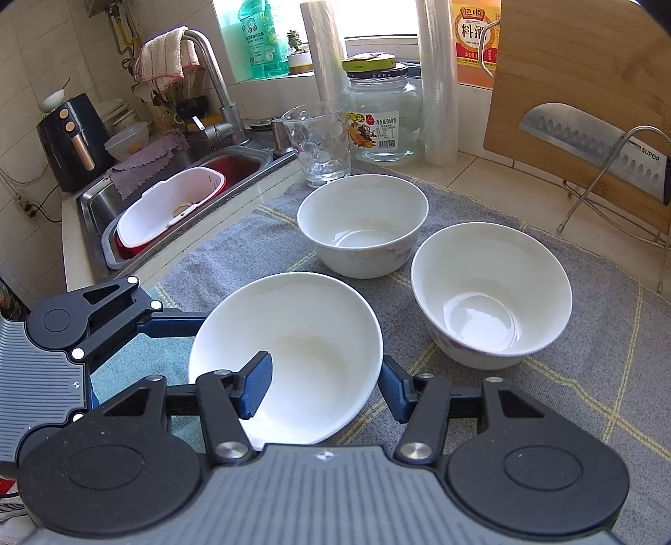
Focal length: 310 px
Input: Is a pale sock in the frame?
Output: no
Input: Determine whether the spot at pixel (315, 314) is positioned farther from the camera than the spot at pixel (154, 81).
Output: no
Input: Which is nearer in depth, the sink located at (176, 197) or the spot at pixel (506, 50)?
Output: the spot at pixel (506, 50)
Input: Locate a grey towel with one point.
Output: (587, 319)
